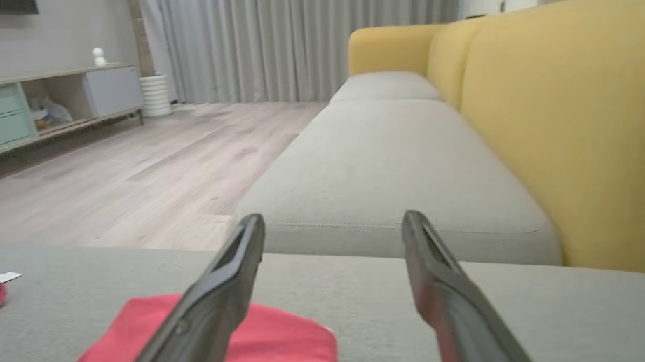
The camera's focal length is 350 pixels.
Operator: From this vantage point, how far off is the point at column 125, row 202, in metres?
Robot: 1.48 m
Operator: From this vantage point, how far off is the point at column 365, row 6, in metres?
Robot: 3.25 m
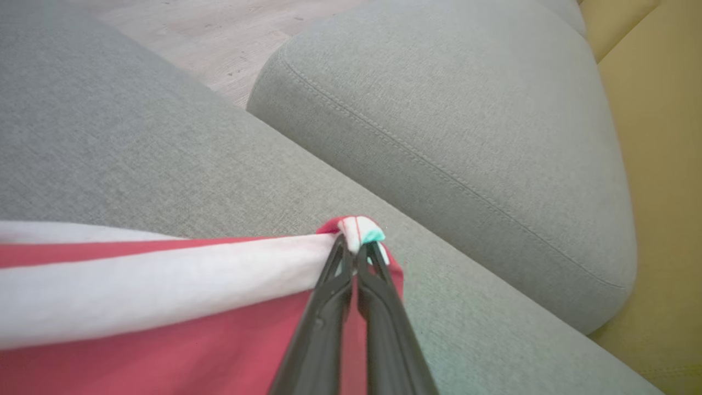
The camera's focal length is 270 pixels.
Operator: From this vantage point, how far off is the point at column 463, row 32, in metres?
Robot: 0.43 m
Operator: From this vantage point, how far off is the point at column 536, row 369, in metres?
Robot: 0.16 m
